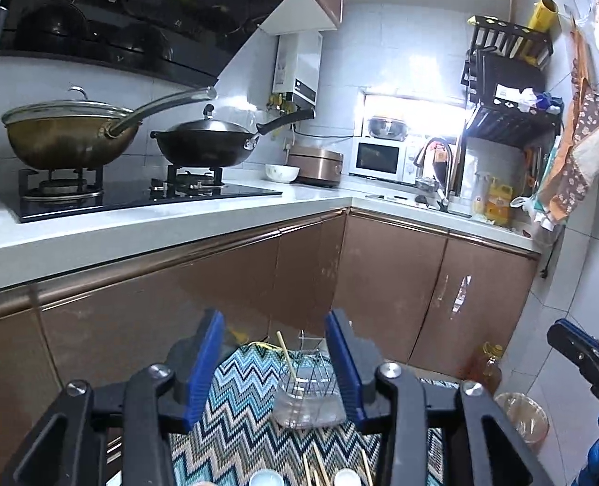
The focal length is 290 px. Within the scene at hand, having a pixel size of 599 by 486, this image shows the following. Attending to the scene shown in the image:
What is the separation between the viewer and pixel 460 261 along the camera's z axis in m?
1.072

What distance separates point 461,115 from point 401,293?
1.168 metres

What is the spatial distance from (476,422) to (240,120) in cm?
146.1

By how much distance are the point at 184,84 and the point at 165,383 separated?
1.134 metres

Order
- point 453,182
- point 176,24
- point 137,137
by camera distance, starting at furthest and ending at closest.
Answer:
1. point 453,182
2. point 137,137
3. point 176,24

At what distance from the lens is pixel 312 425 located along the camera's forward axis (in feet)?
1.437

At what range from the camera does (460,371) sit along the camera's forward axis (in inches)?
43.97

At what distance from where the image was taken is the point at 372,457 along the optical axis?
38.1cm

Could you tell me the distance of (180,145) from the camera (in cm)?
70.5

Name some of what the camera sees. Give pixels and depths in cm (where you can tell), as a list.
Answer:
- clear utensil holder (308,398)
- zigzag-patterned cloth (242,412): 45.6 cm
- white counter (138,234): 33.5 cm

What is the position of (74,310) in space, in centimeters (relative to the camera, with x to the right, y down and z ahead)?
(-27.1, 8.4, 26.3)

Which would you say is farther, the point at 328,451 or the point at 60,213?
the point at 328,451

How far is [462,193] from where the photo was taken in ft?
4.906

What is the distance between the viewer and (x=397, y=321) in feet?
4.061

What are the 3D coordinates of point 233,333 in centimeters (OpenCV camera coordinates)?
(-14.7, 20.8, 62.2)

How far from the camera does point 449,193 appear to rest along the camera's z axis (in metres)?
1.506

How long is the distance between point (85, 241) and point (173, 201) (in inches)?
9.64

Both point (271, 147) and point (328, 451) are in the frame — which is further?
point (271, 147)
